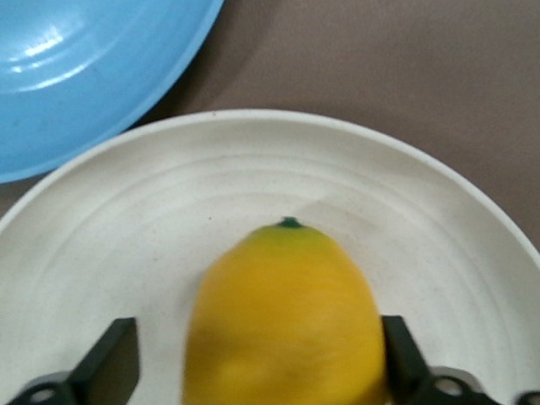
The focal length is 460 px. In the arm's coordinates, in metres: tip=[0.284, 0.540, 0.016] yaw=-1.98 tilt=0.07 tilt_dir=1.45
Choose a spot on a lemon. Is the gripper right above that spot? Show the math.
Lemon: at (284, 339)
Where the gripper would land: (259, 329)
Error right in the image ≈ 0.012 m
Error up in the image ≈ 0.017 m (measured parallel to the ground, though from here the point appears below the landing spot)
Image right, in the arm's axes = (cos(yaw), sin(yaw)) = (cos(-1.98), sin(-1.98)) = (-0.398, -0.917)
Image up, in the arm's axes = (-sin(yaw), cos(yaw)) = (0.917, -0.398)
Move = error right × image right + error up × image up = 0.012 × (-0.398, -0.917) + 0.017 × (0.917, -0.398) = (0.011, -0.018) m
Goal = tip + move = (0.284, 0.540) + (0.011, -0.018) = (0.295, 0.522) m
Distance to move = √(0.011² + (-0.018)²) = 0.021 m
Lined up (within 0.02 m)? 0.021 ≥ 0.02, so no
